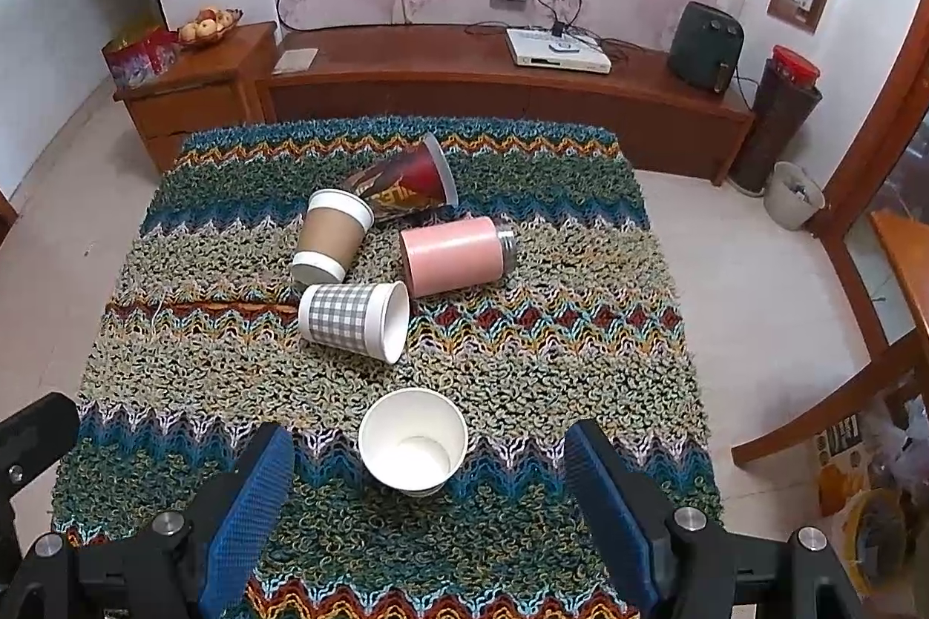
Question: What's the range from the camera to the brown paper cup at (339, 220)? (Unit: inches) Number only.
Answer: 17.1

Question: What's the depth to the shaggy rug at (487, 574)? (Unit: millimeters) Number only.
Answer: 318

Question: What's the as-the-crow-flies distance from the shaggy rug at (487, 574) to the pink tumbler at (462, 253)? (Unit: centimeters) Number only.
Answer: 28.2

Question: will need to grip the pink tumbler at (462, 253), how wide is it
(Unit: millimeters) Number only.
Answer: 63

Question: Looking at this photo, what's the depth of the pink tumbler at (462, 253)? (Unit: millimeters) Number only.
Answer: 421

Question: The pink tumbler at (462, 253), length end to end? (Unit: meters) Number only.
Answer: 0.108

